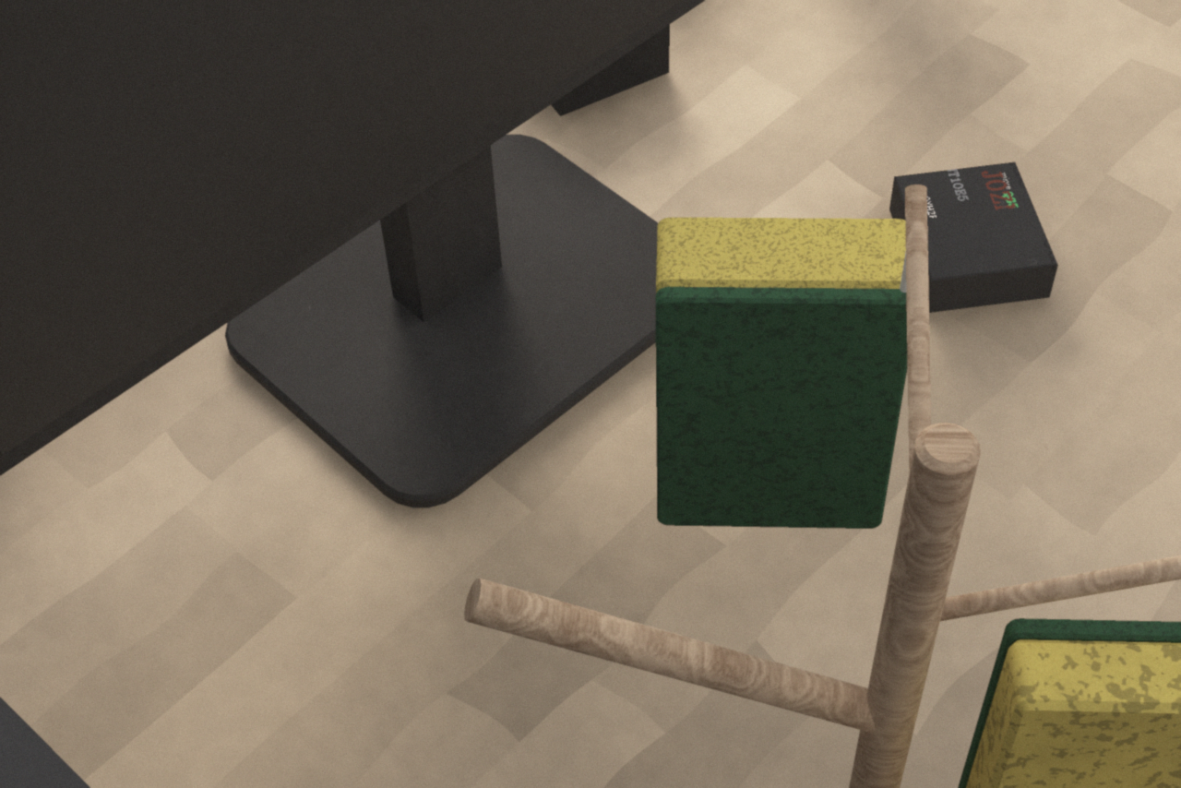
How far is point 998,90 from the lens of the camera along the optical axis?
104.4 centimetres

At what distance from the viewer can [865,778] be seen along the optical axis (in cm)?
54.1

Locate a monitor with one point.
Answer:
(284, 165)

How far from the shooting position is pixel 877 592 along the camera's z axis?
83.4 cm

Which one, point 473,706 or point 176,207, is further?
point 473,706

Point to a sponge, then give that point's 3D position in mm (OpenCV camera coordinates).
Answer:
[778,370], at (56, -7, 535)

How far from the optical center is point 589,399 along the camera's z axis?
90.9cm

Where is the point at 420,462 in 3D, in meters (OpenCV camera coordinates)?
(-0.083, 0.034, 0.875)

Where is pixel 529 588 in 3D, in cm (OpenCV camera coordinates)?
(-2.9, 9.1, 84.0)

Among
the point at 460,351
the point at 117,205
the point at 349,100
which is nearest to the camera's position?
the point at 117,205

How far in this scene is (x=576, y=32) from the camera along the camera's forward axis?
0.866 meters

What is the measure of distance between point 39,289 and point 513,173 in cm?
35.0

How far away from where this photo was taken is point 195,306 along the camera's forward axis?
0.779 m

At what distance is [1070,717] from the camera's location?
46.4 centimetres

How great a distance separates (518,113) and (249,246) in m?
0.161

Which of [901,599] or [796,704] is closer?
[901,599]

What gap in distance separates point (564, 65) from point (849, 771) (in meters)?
0.361

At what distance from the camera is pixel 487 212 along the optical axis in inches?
36.08

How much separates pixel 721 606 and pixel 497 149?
0.318 metres
